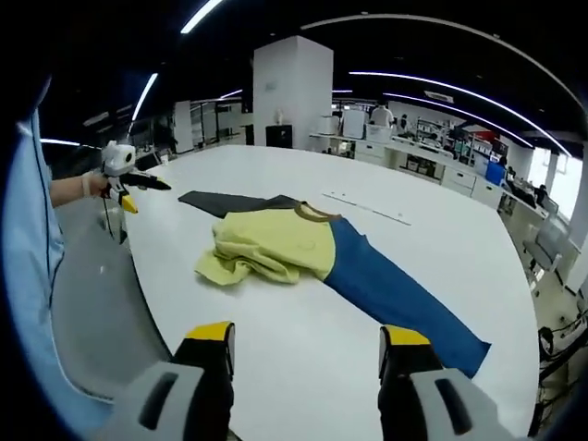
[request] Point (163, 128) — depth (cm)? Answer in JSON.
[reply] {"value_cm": 462.4}
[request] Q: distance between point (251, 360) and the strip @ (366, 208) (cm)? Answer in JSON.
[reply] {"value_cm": 49.1}
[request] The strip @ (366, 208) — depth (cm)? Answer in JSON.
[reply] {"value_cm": 54.7}
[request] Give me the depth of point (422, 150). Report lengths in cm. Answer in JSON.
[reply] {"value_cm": 239.1}
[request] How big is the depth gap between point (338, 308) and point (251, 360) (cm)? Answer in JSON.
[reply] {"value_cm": 7.0}
